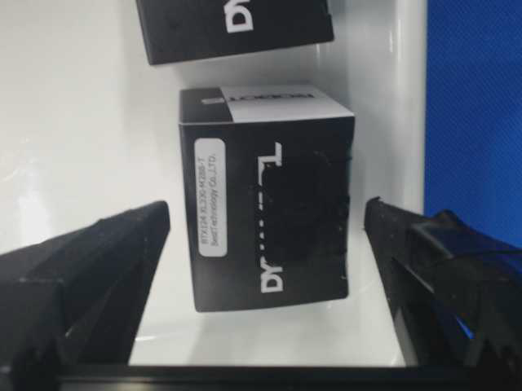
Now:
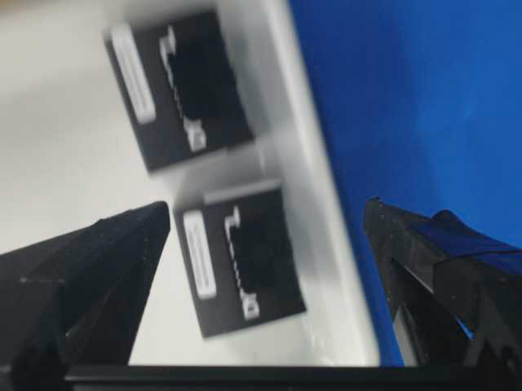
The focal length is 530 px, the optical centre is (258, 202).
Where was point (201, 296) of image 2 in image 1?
[203, 257]
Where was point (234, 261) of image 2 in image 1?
[260, 218]
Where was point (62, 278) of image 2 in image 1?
on the gripper
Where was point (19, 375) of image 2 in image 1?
on the gripper
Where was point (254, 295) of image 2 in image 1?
[279, 269]
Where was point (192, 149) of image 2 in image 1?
[228, 35]
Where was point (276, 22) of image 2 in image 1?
out of view
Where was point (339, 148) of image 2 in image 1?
[434, 59]
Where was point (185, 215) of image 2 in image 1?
[199, 142]
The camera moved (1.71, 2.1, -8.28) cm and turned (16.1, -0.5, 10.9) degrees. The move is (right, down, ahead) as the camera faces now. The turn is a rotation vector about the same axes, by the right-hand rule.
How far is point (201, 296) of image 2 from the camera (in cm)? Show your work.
Match in image 1: (203, 257)
Lens distortion: small
Without the rotation = (203, 257) rotated by (-16.1, 0.5, -10.9) degrees = (231, 425)
Shift in y = 425 - 296 = 129 px
Pixels from centre = 425 - 202 = 223 px
Depth = (focal length * move down - pixels from centre * move ahead) / shift = (530 * 2.1 - 223 * (-8.28)) / 129 = (1113 - (-1846.44)) / 129 = 2959.44 / 129 = 22.9 cm
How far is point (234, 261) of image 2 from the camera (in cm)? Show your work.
Match in image 1: (260, 218)
Lens distortion: small
Without the rotation = (260, 218) rotated by (-16.1, 0.5, -10.9) degrees = (283, 370)
Shift in y = 370 - 261 = 109 px
Pixels from centre = 370 - 202 = 168 px
Depth = (focal length * move down - pixels from centre * move ahead) / shift = (530 * 2.1 - 168 * (-8.28)) / 109 = (1113 - (-1391.04)) / 109 = 2504.04 / 109 = 23.0 cm
